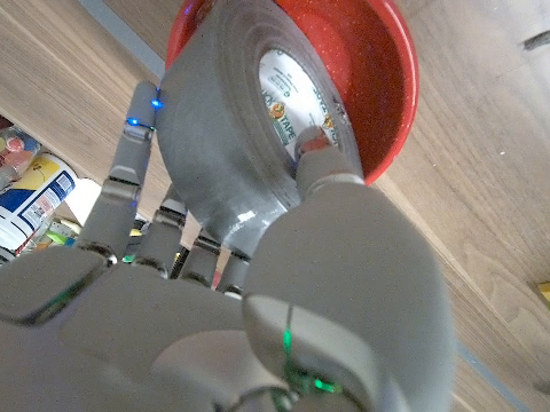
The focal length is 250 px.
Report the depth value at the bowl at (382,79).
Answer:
16.5 centimetres
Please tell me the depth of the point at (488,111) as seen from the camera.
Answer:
19.4 centimetres
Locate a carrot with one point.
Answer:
There isn't a carrot in this view.
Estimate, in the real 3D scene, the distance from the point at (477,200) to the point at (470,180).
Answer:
2.4 centimetres
